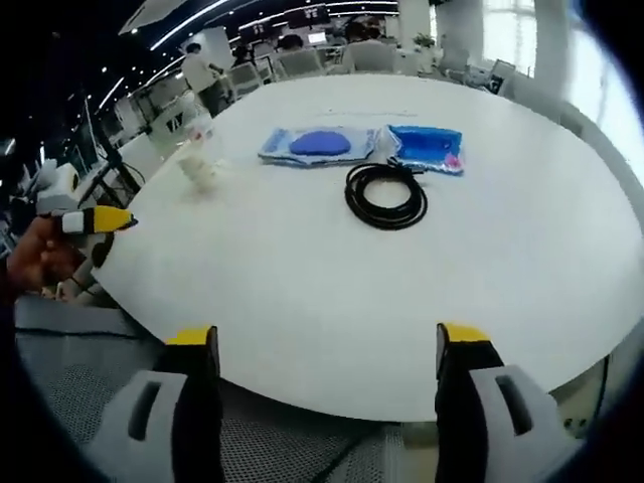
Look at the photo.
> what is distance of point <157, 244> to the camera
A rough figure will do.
approx. 28 centimeters
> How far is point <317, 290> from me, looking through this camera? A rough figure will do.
approx. 21 centimeters
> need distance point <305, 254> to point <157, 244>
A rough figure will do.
approx. 27 centimeters
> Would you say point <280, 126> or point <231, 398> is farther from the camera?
point <280, 126>
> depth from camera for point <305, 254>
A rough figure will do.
approx. 24 centimeters
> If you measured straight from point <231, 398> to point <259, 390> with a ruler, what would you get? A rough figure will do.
approx. 3 centimeters
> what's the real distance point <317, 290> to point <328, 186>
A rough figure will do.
approx. 15 centimeters
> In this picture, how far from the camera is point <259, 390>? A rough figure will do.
approx. 15 centimeters
